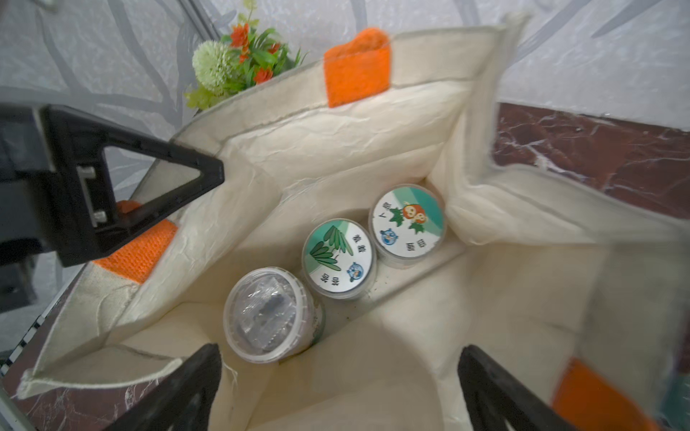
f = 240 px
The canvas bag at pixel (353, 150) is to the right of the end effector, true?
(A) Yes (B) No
A

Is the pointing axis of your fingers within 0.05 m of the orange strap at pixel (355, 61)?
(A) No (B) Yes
A

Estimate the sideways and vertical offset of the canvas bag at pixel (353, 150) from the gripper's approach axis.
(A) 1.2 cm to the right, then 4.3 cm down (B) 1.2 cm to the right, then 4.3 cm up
B

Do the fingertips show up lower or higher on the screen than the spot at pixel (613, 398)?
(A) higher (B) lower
A

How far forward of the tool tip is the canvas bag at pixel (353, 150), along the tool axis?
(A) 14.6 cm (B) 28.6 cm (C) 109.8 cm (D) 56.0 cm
A

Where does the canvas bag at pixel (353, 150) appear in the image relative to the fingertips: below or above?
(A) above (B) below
A

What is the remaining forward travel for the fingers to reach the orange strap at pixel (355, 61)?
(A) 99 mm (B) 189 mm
A

